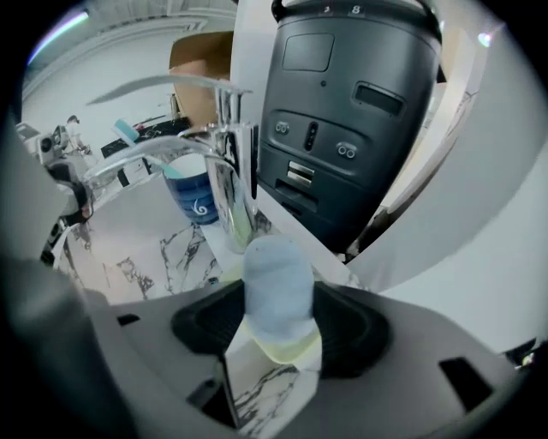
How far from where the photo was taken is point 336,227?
48.9cm

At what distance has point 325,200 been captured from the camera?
45.1 centimetres

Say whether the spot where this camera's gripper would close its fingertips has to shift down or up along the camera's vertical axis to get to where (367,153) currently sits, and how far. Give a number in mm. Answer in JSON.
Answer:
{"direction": "up", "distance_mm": 230}

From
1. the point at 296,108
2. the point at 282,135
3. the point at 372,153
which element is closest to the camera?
the point at 372,153

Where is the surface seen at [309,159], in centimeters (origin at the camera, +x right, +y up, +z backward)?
(10.7, 19.8, -40.2)

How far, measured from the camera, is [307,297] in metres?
0.091

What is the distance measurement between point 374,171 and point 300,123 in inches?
10.41

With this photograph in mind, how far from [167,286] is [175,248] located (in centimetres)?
10.1

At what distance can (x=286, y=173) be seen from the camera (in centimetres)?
49.0

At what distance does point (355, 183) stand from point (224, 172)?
0.391 metres

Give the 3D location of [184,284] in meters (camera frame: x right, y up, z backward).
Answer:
(-0.206, -0.146, -0.234)

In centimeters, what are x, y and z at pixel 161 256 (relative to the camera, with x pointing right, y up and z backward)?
(-29.5, -9.7, -25.7)

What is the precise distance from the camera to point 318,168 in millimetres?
402

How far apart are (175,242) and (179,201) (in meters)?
0.224

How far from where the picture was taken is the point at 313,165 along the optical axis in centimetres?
40.6

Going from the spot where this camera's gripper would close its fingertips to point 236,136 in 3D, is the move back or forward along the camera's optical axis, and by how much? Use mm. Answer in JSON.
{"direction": "back", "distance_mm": 27}

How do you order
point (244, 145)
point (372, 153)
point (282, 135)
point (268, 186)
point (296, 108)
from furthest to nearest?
1. point (268, 186)
2. point (282, 135)
3. point (296, 108)
4. point (372, 153)
5. point (244, 145)

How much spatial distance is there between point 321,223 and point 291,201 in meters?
0.156

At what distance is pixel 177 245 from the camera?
11.34 inches

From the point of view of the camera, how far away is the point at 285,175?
1.630 ft

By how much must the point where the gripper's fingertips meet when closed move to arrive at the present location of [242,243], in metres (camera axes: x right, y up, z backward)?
(-0.037, 0.022, -0.053)

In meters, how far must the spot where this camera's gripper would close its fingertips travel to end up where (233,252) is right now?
0.081

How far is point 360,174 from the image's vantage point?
332 millimetres

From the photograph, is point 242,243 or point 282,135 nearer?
point 242,243

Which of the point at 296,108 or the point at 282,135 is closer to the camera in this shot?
the point at 296,108

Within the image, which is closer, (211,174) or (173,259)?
(211,174)

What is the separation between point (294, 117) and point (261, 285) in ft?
1.499
